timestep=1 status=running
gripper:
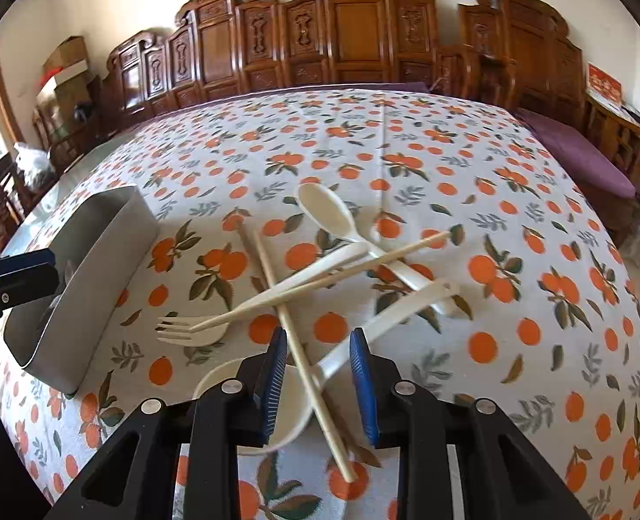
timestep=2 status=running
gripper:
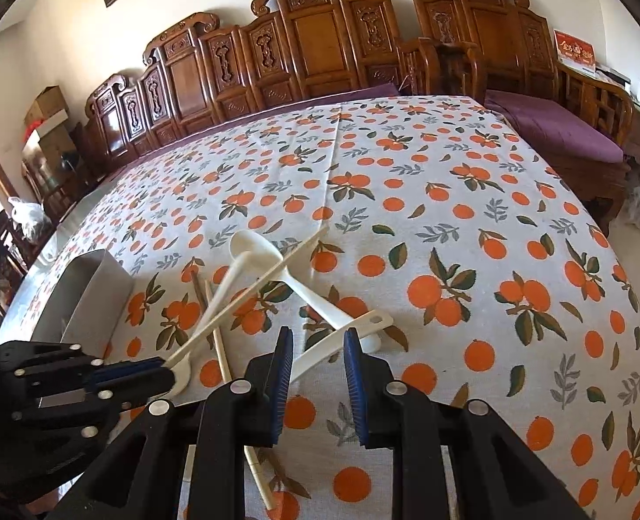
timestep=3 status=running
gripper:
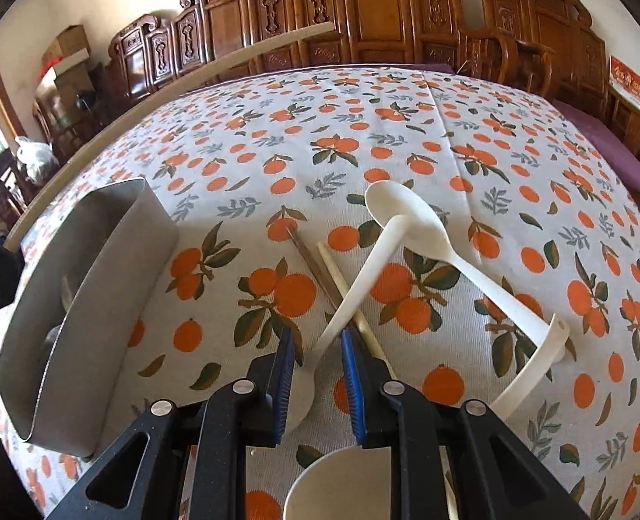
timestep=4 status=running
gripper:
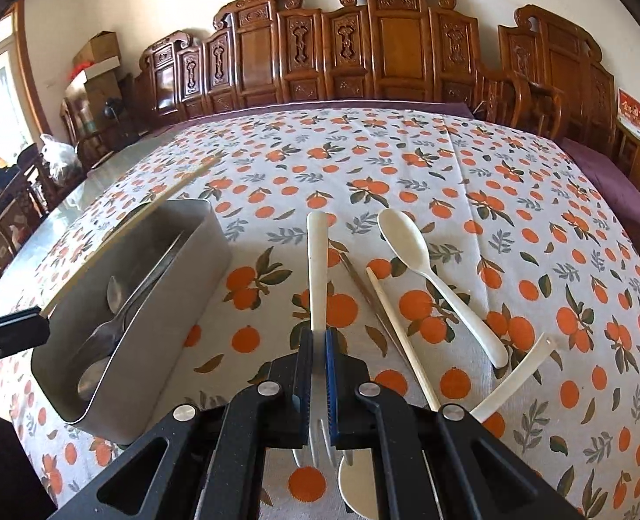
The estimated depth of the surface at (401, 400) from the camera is 7.0 cm.
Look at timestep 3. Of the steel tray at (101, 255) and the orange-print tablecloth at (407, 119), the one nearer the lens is the steel tray.
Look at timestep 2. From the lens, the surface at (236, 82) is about 104.3 cm away.
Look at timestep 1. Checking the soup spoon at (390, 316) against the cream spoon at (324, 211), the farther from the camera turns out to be the cream spoon.
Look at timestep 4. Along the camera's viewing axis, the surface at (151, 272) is 21.4 cm out.
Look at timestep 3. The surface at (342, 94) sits 34.2 cm from the camera.
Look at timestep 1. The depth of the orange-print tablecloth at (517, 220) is 20.3 cm.
